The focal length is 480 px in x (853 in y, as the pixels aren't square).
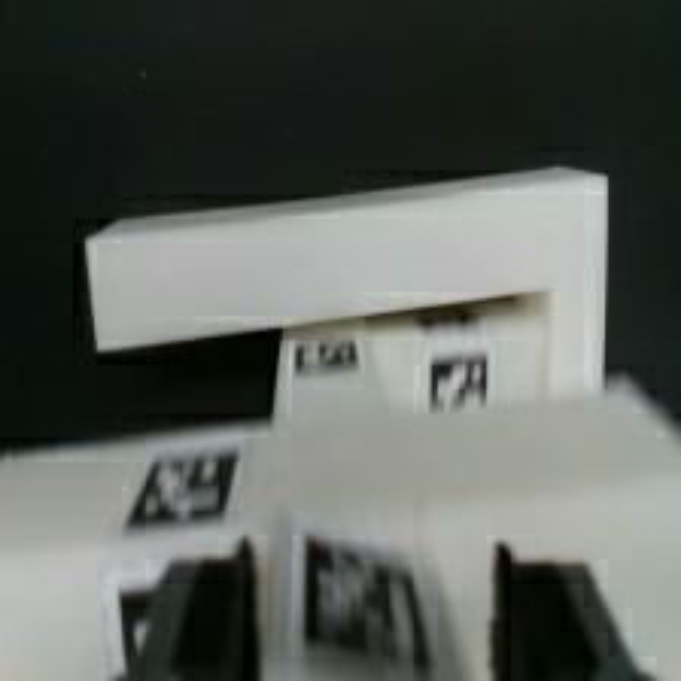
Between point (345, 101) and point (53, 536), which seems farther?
point (345, 101)

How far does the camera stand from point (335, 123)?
0.577ft

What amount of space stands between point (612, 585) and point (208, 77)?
0.489ft

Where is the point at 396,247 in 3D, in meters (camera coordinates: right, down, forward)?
(0.017, -0.016, 0.159)

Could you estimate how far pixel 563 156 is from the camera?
0.607 ft

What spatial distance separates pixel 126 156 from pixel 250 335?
0.056 metres

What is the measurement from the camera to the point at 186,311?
157 mm

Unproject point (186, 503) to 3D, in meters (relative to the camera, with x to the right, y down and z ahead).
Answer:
(-0.033, 0.020, 0.101)

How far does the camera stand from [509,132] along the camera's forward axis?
182 millimetres

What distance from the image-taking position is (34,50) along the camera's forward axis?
165 millimetres

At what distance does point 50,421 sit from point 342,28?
13.7 cm

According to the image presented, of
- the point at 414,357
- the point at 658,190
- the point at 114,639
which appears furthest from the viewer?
the point at 658,190

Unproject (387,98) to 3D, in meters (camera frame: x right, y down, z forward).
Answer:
(0.015, -0.049, 0.176)

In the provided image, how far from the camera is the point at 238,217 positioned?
164 millimetres

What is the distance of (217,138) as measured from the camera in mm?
173

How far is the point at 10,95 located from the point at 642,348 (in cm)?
24.6

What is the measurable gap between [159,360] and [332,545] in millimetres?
115

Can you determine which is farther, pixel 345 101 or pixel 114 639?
pixel 345 101

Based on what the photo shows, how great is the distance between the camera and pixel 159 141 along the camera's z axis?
172 millimetres

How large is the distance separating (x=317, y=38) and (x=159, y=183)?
6.4 cm

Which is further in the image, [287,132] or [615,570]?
[287,132]

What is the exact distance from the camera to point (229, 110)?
172mm

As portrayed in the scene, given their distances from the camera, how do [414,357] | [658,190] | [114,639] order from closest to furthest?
[114,639], [414,357], [658,190]
